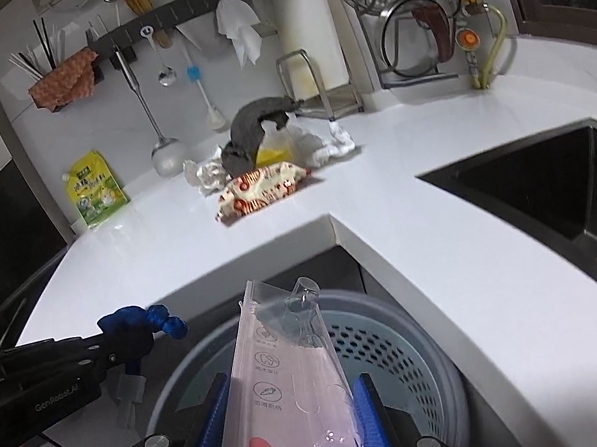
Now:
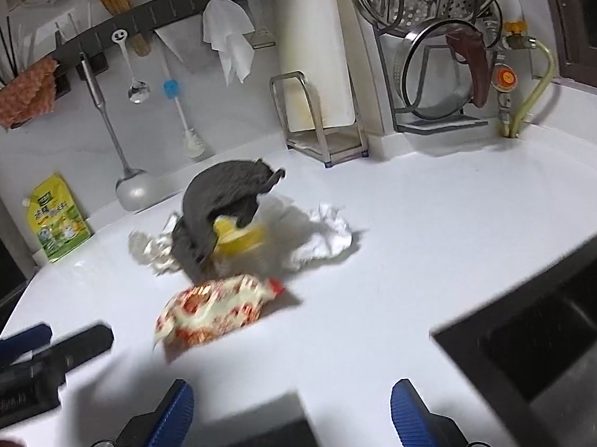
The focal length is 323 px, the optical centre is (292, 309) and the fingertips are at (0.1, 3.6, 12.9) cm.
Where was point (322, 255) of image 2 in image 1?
[335, 153]
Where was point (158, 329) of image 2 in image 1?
[222, 200]
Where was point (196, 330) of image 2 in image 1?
[250, 200]
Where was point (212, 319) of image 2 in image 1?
[261, 192]
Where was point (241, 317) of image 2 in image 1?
[282, 190]
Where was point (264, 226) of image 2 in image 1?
[291, 144]
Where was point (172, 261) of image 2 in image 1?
[219, 180]
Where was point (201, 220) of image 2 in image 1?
[250, 128]
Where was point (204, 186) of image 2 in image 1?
[248, 111]
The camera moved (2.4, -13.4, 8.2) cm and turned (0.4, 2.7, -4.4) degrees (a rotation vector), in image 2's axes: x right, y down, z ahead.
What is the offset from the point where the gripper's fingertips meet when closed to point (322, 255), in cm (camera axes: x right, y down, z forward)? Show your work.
Same point in image 1: (335, 153)
Lens distortion: too large to triangulate
Depth ≈ 27.7 cm
Right of the camera ≈ 2.7 cm
Down from the camera ≈ -4.8 cm
From the fingertips = (right, down, depth) - fingertips = (2.7, -4.8, 27.7) - (0.1, 3.6, 12.9) = (2.6, -8.4, 14.8) cm
Between the fingers? no
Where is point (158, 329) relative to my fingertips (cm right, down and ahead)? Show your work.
Same point in image 1: (222, 200)
Lens distortion: too large to triangulate
Depth ≈ 23.9 cm
Right of the camera ≈ -10.6 cm
Down from the camera ≈ 1.6 cm
From the fingertips = (right, down, depth) - fingertips = (-10.6, 1.6, 23.9) - (0.1, 3.6, 12.9) = (-10.7, -2.0, 11.0) cm
Between the fingers? no
